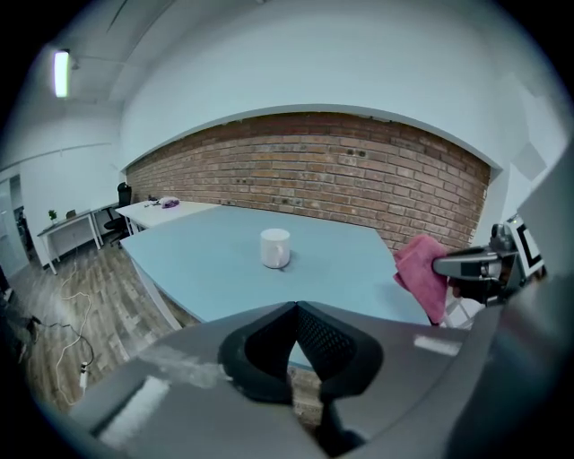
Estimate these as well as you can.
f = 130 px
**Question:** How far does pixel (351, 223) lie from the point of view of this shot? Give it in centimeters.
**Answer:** ~81.2cm.

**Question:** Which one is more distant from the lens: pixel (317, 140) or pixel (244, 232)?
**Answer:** Pixel (317, 140).

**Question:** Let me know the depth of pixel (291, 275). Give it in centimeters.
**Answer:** ~34.7cm.

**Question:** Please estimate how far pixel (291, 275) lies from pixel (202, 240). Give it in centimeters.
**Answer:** ~38.3cm.

